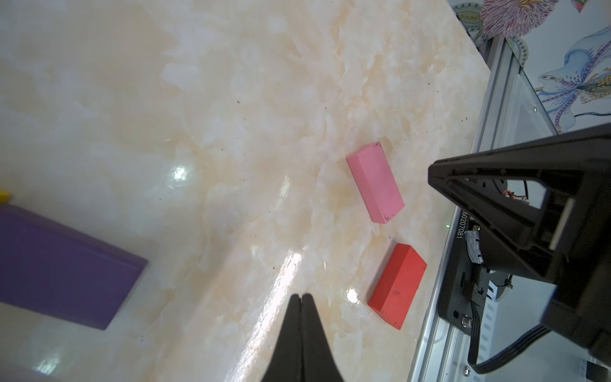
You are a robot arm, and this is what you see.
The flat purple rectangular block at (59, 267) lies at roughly 0.091 m from the camera.
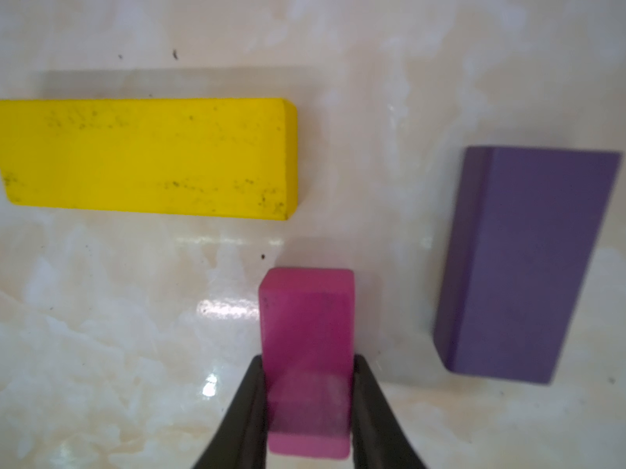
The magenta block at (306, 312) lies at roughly 0.078 m from the camera.
